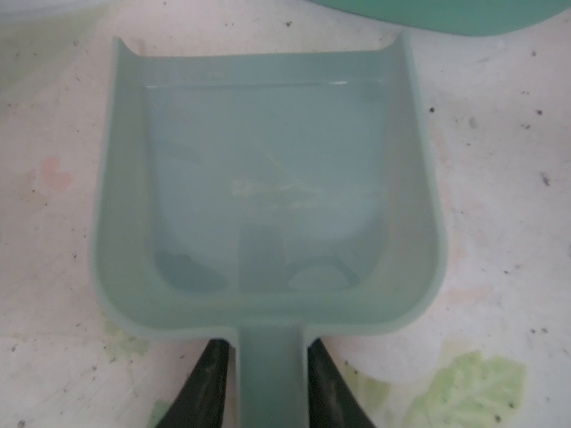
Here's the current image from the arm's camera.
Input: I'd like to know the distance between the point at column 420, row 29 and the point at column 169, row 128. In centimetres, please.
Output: 13.0
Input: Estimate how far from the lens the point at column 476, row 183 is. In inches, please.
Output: 4.6
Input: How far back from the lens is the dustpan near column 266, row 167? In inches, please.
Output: 4.2
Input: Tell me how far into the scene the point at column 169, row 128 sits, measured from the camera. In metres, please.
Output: 0.104
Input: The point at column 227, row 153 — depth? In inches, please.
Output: 4.1
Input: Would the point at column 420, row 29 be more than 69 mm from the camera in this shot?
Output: yes
